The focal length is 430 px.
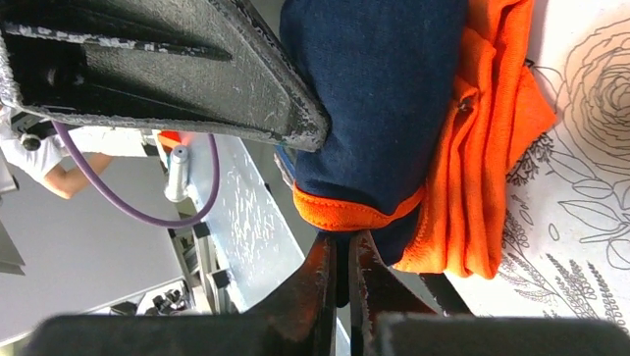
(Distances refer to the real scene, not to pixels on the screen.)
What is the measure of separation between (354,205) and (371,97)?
32mm

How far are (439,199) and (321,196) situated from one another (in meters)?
0.038

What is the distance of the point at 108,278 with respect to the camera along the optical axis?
2264 millimetres

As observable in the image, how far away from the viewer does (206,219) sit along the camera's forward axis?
79.9 centimetres

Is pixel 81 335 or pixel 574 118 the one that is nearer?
pixel 81 335

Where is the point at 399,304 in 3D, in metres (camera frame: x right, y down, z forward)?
(0.016, 0.024, 0.079)

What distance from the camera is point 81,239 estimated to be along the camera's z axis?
2.224m

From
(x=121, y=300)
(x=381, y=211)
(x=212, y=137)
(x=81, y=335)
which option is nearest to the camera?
(x=81, y=335)

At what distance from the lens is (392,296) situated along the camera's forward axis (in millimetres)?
82

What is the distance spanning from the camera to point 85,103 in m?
0.120

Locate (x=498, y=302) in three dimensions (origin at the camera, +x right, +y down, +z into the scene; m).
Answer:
(0.071, 0.048, 0.157)

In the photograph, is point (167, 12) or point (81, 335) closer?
point (81, 335)

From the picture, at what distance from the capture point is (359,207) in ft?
0.417

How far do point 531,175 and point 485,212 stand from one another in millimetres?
18

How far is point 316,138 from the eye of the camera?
0.401 ft

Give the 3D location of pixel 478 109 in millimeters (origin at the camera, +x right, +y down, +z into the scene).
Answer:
(47, -20, 118)

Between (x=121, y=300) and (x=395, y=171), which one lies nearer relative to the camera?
(x=395, y=171)

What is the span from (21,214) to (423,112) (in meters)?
2.488

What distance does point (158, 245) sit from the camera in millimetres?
2365

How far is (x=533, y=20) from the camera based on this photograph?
4.49 inches

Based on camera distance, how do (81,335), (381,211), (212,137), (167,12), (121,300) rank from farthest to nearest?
(121,300) → (212,137) → (381,211) → (167,12) → (81,335)

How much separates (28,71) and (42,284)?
96.96 inches

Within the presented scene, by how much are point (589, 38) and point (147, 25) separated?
11.1 centimetres
